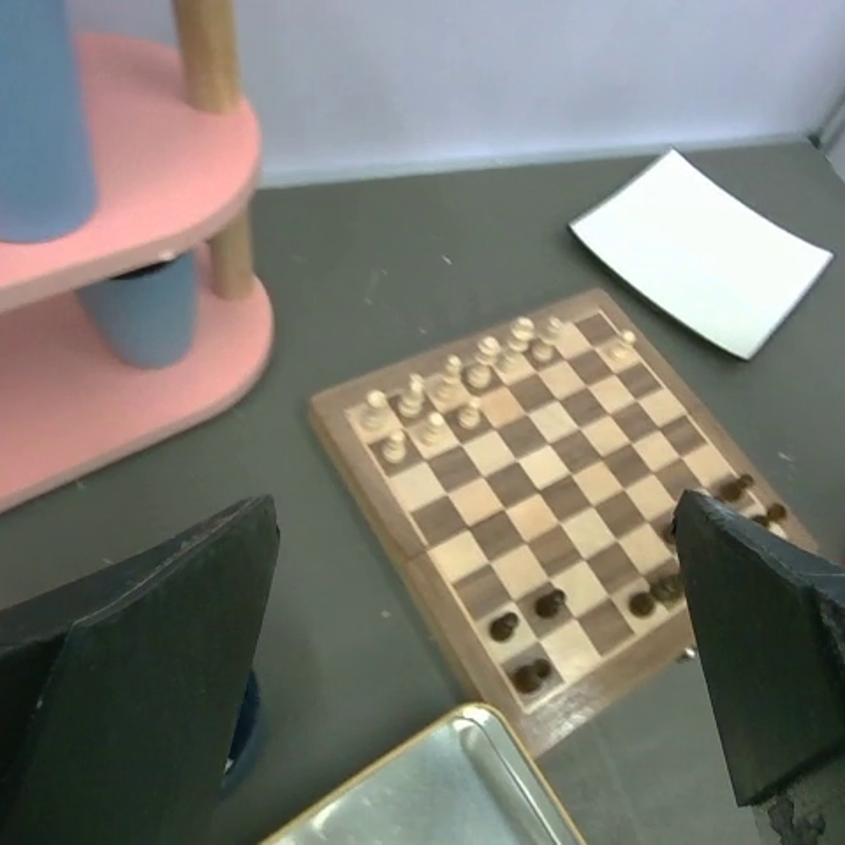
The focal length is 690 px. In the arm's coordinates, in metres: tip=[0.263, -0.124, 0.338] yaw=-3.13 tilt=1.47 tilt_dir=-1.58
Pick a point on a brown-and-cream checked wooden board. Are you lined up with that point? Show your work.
Brown-and-cream checked wooden board: at (523, 506)
Spot straight below the gripper: (370, 751)
Gap right in the picture ~ 0.093 m
Gap up in the picture ~ 0.160 m
Picture right, in the arm's axes = (cos(yaw), sin(yaw)) = (cos(-3.13), sin(-3.13)) = (-1.000, -0.012)
Picture up, in the arm's axes = (-sin(yaw), cos(yaw)) = (0.012, -1.000)
Move = gap right * picture right + gap up * picture up = 0.093 * (-1.000, -0.012) + 0.160 * (0.012, -1.000) = (-0.091, -0.161) m
Goal = tip + move = (0.263, -0.124) + (-0.091, -0.161) = (0.172, -0.285) m
Distance to move = sqrt((-0.091)**2 + (-0.161)**2) = 0.185 m
Lined up (within 0.02 m)? 0.185 >= 0.02, so no
